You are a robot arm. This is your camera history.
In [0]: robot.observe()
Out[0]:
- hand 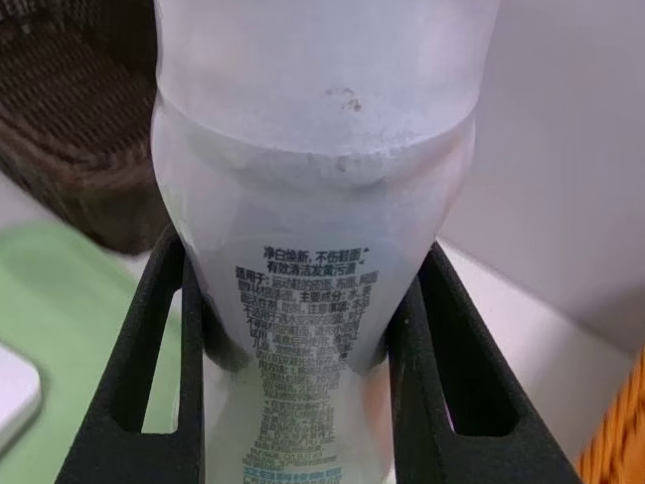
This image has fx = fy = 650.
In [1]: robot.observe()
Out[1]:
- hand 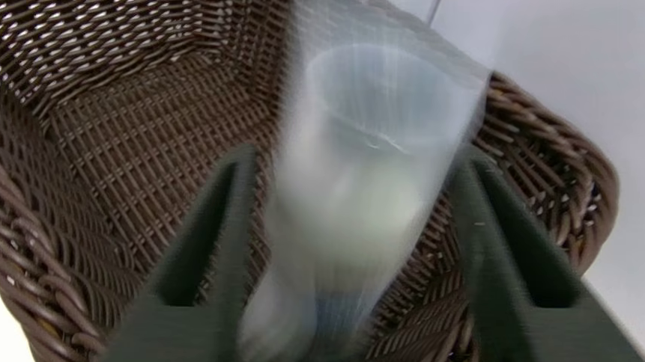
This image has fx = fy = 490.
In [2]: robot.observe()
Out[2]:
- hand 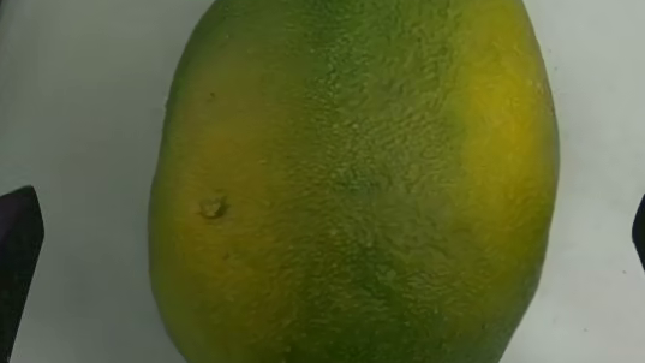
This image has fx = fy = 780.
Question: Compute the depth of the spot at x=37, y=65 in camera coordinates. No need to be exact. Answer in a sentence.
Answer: From where the picture was taken, the spot at x=37, y=65 is about 0.15 m away.

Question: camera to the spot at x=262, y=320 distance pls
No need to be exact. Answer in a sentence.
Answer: The distance between the camera and the spot at x=262, y=320 comes out to 0.10 m.

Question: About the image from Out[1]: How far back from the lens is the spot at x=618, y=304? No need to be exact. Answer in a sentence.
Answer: The distance from the camera to the spot at x=618, y=304 is 0.23 m.

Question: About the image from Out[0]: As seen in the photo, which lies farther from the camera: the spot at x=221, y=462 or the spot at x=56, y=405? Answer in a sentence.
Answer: As for the spot at x=221, y=462 and the spot at x=56, y=405, the farther away is the spot at x=56, y=405.

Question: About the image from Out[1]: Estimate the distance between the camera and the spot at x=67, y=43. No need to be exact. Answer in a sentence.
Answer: The distance between the camera and the spot at x=67, y=43 comes out to 0.28 m.

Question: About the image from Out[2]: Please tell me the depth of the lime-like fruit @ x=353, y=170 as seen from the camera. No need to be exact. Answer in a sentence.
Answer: From the lens, the lime-like fruit @ x=353, y=170 is about 0.10 m away.

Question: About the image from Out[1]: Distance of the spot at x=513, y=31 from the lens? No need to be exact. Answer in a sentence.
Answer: The spot at x=513, y=31 has a depth from the camera of 0.23 m.

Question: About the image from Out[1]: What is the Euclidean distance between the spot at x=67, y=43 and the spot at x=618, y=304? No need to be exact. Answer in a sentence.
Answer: The spot at x=618, y=304 lies at a distance from the spot at x=67, y=43 of about 0.32 m.

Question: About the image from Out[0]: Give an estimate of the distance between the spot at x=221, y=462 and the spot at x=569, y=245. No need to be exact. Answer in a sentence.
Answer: A string stretched from the spot at x=221, y=462 to the spot at x=569, y=245 would measure 0.31 m.

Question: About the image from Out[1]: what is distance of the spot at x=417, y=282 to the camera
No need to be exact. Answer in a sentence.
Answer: The camera is separated from the spot at x=417, y=282 by 0.26 m.

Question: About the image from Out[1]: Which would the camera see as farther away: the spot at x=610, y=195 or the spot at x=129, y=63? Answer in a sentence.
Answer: As for the spot at x=610, y=195 and the spot at x=129, y=63, the farther away is the spot at x=129, y=63.

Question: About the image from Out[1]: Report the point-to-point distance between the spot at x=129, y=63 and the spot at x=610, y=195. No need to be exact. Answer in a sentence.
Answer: The estimated distance from the spot at x=610, y=195 to the spot at x=129, y=63 is 0.27 m.

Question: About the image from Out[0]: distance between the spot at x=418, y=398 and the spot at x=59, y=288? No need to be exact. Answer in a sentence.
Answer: The spot at x=418, y=398 and the spot at x=59, y=288 sit about 0.30 m from each other.

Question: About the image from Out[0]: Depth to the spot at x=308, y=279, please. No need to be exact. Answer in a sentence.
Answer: The estimated depth of the spot at x=308, y=279 from the camera is 0.09 m.

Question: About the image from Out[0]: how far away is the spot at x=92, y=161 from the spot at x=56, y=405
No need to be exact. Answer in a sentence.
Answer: The distance from the spot at x=56, y=405 to the spot at x=92, y=161 is 0.12 m.

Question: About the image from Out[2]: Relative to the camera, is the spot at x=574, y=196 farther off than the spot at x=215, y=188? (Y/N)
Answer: Y

